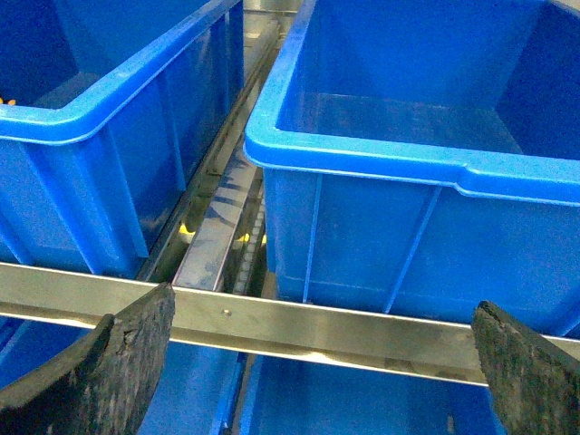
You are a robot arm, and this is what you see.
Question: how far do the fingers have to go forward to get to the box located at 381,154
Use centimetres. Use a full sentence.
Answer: Along the gripper's pointing direction, the box located at 381,154 lies ahead of the fingertips by 9.5 cm.

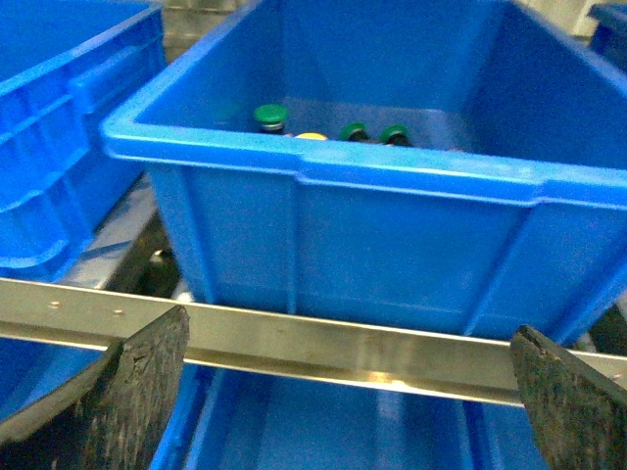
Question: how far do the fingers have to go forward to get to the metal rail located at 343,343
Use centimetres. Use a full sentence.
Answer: Along the gripper's pointing direction, the metal rail located at 343,343 lies ahead of the fingertips by 12.7 cm.

